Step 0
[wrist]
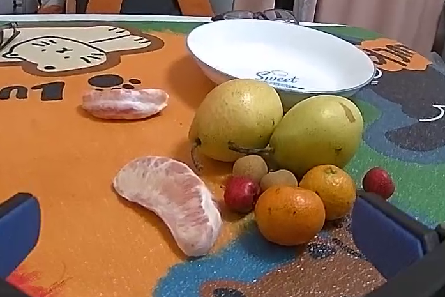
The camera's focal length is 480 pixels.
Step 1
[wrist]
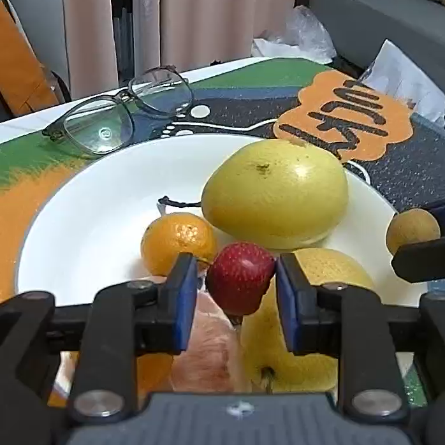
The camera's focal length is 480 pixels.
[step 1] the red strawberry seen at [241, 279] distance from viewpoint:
14.4 cm
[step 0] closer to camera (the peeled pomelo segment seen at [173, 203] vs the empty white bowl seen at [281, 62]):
the peeled pomelo segment
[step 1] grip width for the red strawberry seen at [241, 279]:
2.0 cm
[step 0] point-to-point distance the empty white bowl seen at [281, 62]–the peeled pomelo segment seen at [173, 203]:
29.5 cm
